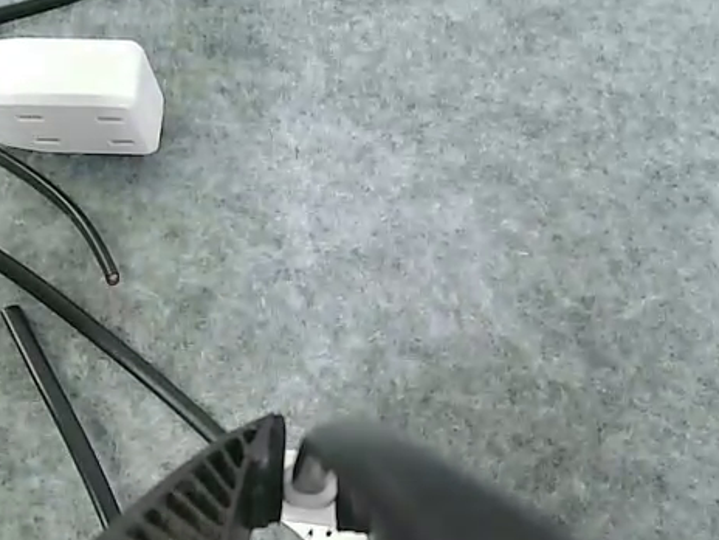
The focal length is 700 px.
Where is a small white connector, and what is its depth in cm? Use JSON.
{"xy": [68, 95], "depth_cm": 19.3}
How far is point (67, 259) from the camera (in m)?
0.207
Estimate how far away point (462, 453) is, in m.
0.198
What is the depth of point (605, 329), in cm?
21.1
